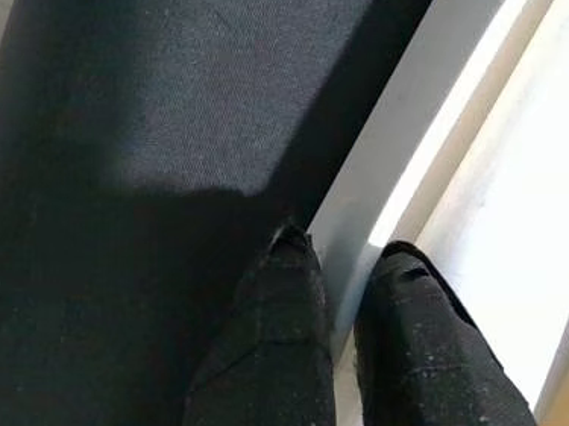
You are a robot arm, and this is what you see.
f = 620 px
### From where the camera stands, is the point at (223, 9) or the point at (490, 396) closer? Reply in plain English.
It looks like the point at (490, 396) is nearer.

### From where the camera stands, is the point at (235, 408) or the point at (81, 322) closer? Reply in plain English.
It looks like the point at (235, 408) is nearer.

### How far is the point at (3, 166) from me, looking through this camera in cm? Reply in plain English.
Roughly 13.7 centimeters.

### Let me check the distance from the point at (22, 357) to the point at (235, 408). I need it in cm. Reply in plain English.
~9.6 centimeters

